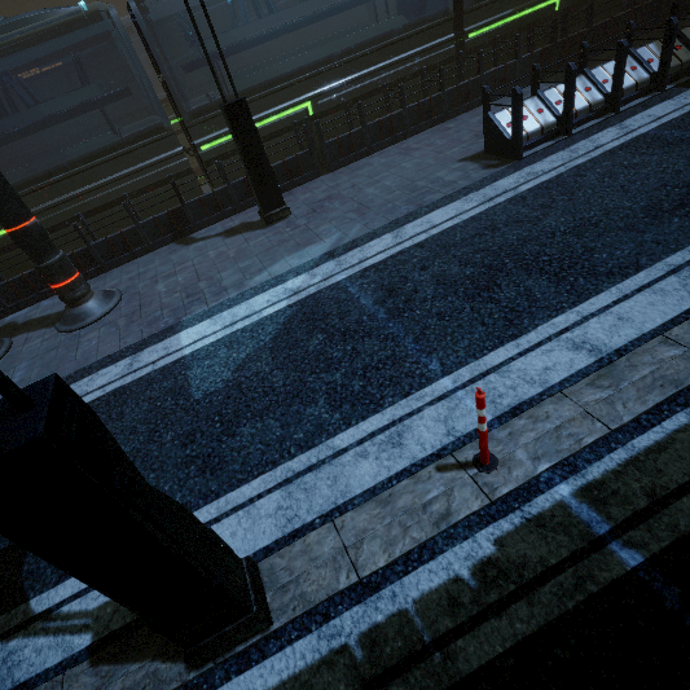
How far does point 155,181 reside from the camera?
10.6 metres

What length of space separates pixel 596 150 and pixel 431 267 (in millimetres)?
4288

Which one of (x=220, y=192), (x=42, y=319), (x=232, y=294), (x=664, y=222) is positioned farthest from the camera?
(x=220, y=192)

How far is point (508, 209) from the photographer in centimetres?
708

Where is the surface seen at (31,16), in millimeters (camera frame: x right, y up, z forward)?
(-7022, 7359, 8768)

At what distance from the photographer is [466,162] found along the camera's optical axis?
354 inches

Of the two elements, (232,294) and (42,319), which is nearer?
(232,294)

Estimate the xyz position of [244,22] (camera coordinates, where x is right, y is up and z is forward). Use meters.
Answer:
(-2.57, 8.11, 10.18)

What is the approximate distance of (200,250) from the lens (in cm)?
930

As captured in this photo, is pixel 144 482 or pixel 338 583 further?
pixel 338 583

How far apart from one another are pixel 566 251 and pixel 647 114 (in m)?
5.03

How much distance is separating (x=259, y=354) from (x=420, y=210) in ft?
14.0

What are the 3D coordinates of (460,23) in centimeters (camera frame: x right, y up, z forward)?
(324, 916, 1193)

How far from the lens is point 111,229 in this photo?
35.3 feet

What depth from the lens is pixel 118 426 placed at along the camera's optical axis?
17.8 feet

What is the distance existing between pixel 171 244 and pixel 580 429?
958 cm

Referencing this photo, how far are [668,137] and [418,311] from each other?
5834 millimetres

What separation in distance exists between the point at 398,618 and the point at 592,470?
198 cm

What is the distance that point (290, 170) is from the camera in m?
10.5

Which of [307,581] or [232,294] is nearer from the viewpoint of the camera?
[307,581]

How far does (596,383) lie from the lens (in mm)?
4133

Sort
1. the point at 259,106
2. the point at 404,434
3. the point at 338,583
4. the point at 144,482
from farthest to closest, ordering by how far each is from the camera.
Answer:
the point at 259,106
the point at 404,434
the point at 338,583
the point at 144,482

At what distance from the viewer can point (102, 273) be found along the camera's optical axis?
984 centimetres
